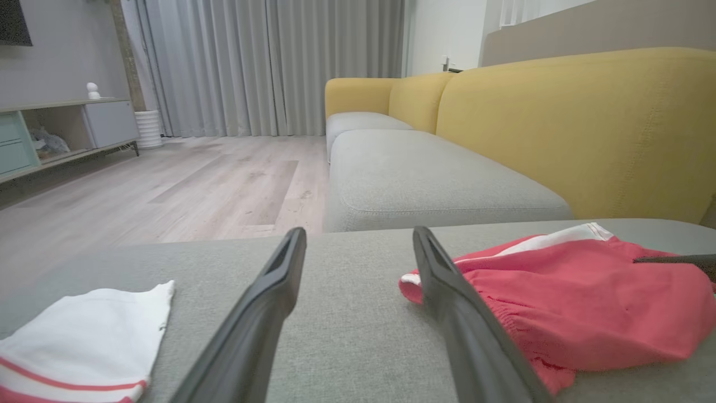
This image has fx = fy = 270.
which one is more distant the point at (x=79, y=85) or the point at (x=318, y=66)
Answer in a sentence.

Of the point at (x=79, y=85) and the point at (x=318, y=66), the camera is farther from the point at (x=318, y=66).

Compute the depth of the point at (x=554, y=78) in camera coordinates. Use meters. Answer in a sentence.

In camera coordinates, the point at (x=554, y=78) has a depth of 0.76 m.

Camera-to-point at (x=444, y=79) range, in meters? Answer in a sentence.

Seen from the camera, the point at (x=444, y=79) lies at a depth of 1.54 m.

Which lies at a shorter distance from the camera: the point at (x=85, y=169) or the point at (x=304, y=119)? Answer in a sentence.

Of the point at (x=85, y=169) and the point at (x=304, y=119), the camera is closer to the point at (x=85, y=169).

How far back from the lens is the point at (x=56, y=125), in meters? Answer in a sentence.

The point at (x=56, y=125) is at a depth of 1.81 m.

